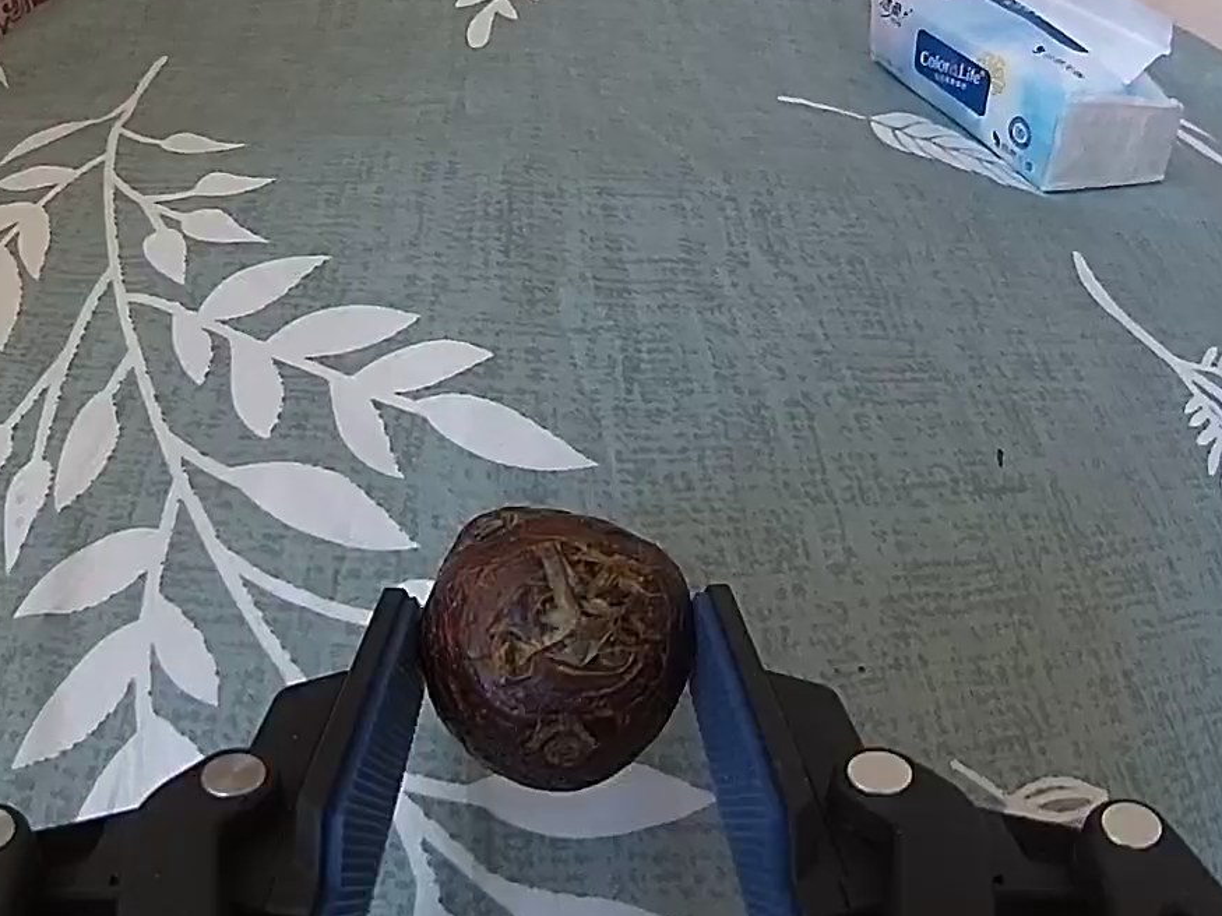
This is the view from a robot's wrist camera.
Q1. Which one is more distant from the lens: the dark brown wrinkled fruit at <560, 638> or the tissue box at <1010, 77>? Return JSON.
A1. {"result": "tissue box"}

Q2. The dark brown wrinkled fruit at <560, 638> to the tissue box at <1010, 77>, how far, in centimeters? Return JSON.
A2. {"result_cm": 28.9}

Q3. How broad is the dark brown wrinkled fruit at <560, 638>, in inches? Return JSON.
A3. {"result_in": 1.4}

